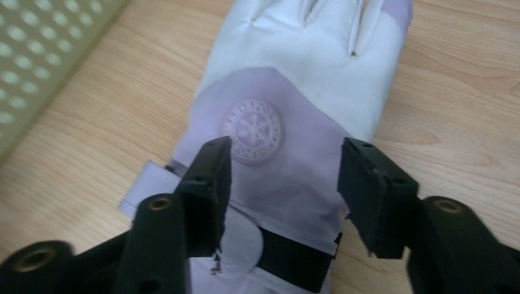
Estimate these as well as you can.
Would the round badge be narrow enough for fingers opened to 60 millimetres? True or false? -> True.
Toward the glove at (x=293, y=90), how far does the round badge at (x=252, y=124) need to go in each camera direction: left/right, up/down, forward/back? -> Right 18 millimetres, up 15 millimetres, forward 6 millimetres.
